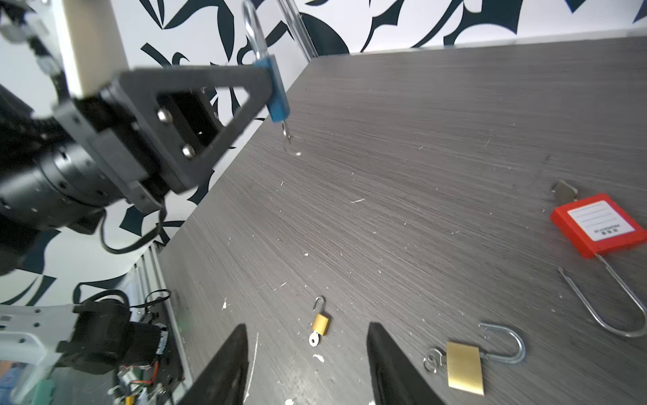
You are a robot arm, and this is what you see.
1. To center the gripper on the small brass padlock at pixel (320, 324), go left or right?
right
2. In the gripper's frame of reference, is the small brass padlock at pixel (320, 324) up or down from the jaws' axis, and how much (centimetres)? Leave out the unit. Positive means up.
-17.7
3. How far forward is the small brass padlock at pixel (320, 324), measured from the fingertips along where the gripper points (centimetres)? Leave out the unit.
13.8
